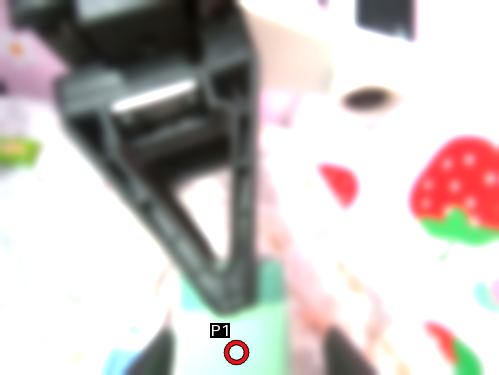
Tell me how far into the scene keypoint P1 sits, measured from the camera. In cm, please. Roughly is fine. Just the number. 9
